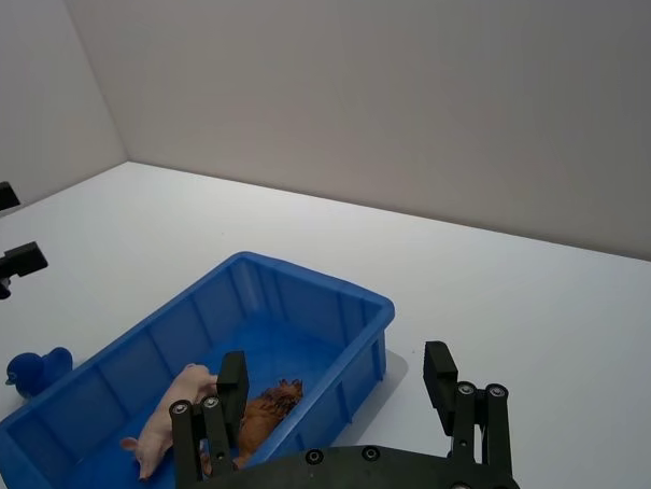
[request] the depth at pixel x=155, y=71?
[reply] 28.4 in, roughly.
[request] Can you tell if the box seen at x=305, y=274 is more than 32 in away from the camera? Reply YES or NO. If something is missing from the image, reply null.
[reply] NO
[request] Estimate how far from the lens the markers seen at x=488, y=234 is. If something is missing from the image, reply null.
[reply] null
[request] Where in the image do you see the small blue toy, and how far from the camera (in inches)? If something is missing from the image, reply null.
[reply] x=29, y=371, 14.5 in
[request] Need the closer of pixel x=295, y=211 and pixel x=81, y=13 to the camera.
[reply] pixel x=295, y=211
